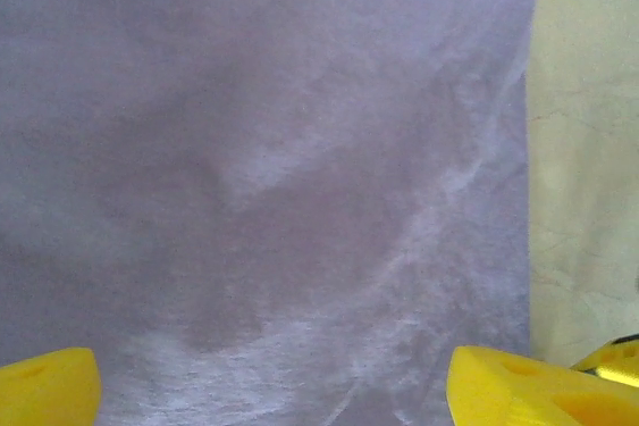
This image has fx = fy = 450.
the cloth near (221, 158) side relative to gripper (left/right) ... left
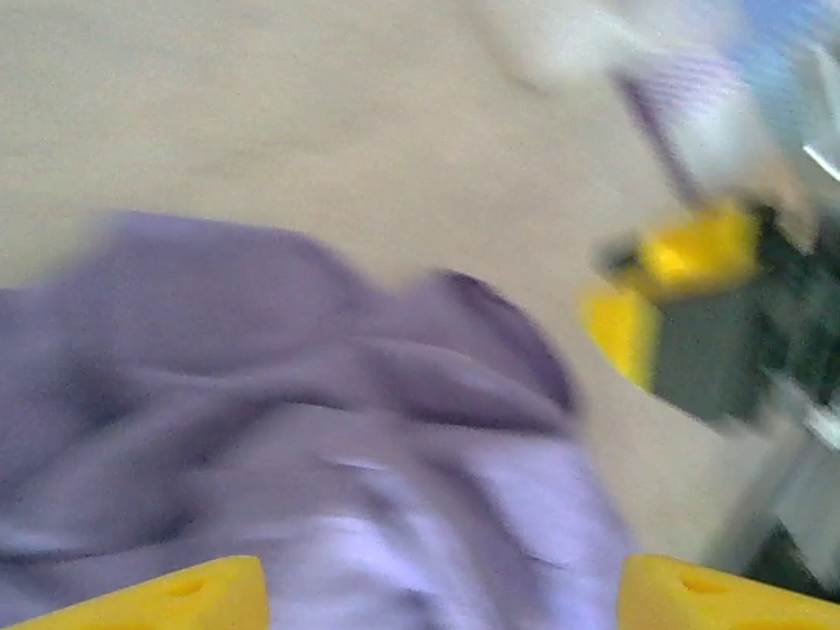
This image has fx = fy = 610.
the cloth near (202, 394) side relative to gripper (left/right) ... left
